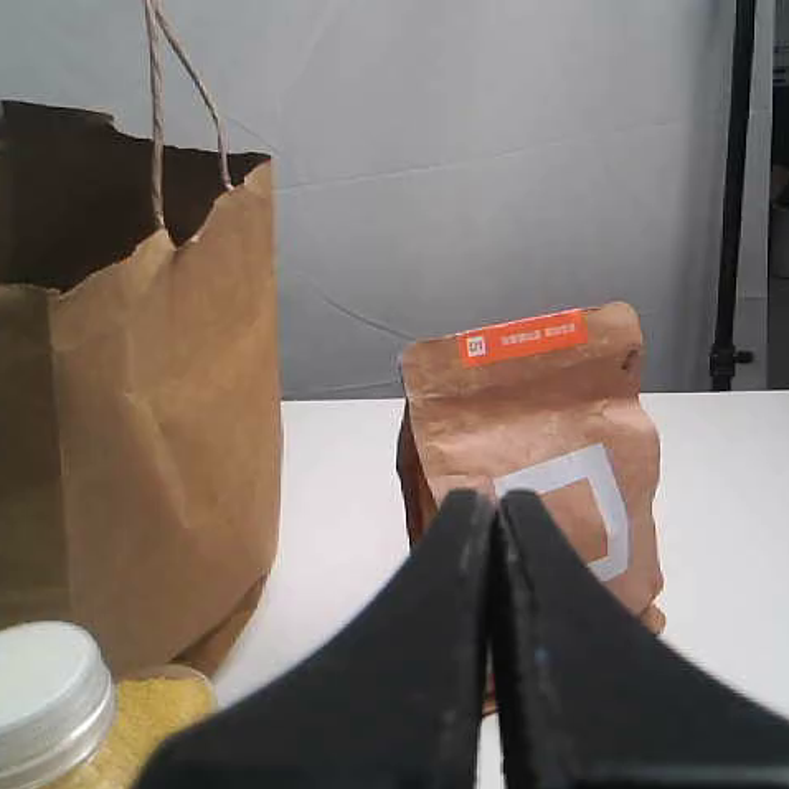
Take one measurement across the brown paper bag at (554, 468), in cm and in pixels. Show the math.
Real size ≈ 13.1 cm
Edges: (400, 473), (657, 466)
Size in pixels = √((657 − 400)² + (473 − 466)²) = 257 px
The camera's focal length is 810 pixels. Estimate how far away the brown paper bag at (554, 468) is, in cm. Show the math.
Distance from the camera = focal length × real size / size in pixels = 810 × 13.1 / 257 = 41.3 cm
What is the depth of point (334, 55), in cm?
85.5
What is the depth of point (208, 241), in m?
0.326
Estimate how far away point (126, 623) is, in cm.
33.6
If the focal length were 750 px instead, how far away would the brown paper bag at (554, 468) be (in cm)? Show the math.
Distance from the camera = focal length × real size / size in pixels = 750 × 13.1 / 257 = 38.2 cm
